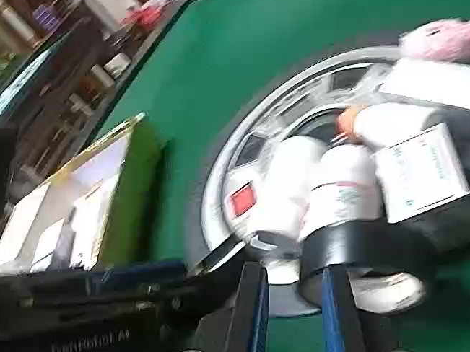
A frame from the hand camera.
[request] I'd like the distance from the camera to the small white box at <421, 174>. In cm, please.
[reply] 18.3cm
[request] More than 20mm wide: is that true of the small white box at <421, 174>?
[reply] yes
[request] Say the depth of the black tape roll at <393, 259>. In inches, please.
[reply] 6.6in
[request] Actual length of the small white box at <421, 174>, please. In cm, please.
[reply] 5.3cm
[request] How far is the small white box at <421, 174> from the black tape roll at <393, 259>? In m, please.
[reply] 0.039m
